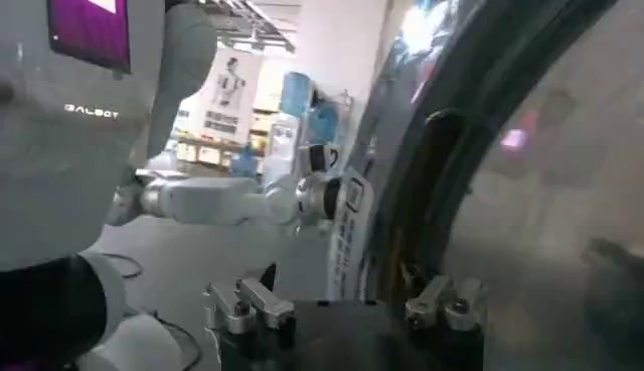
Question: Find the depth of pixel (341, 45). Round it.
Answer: 91 in.

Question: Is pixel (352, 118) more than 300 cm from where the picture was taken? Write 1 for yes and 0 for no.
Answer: 0

